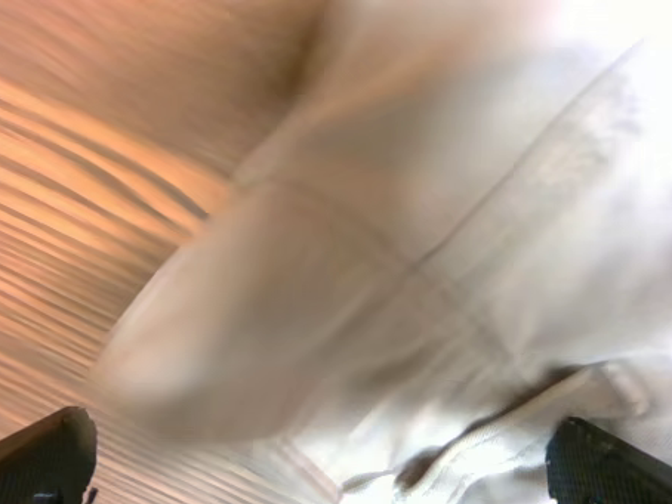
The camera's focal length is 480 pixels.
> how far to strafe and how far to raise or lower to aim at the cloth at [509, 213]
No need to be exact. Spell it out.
Right by four centimetres, up by three centimetres
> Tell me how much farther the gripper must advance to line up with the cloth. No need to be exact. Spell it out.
Four centimetres
